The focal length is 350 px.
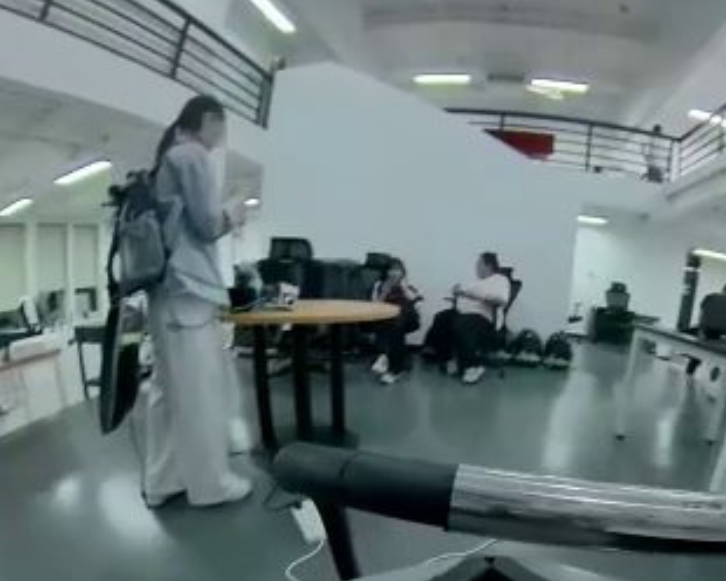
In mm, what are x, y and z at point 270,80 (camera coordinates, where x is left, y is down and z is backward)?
(1408, -2943, -5082)

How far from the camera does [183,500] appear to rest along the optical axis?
55.22 inches

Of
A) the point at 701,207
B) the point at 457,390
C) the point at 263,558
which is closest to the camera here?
the point at 263,558

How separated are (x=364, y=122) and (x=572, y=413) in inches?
160.38

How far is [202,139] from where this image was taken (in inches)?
56.52

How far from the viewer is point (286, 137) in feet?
16.000

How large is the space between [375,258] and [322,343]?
3.538 ft

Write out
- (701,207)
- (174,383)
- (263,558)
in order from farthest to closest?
(701,207)
(174,383)
(263,558)

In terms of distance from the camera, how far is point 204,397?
133.9cm

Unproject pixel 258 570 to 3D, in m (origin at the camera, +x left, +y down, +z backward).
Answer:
(0.411, 0.874, -0.975)

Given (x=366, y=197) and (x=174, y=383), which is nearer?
(x=174, y=383)

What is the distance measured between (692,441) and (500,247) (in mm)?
2951

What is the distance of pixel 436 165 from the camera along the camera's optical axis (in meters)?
4.218

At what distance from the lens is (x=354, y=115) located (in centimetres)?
454.9

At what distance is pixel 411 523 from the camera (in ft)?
3.799

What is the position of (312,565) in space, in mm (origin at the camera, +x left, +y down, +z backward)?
(229, 878, -984)

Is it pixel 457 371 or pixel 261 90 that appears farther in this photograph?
pixel 261 90

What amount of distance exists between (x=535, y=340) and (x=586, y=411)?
5.062 ft

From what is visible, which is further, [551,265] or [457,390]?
[551,265]

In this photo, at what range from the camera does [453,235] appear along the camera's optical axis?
4.149 metres

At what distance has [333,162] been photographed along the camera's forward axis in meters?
4.623

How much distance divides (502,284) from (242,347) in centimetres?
307.3

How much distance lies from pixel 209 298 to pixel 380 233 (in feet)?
10.572
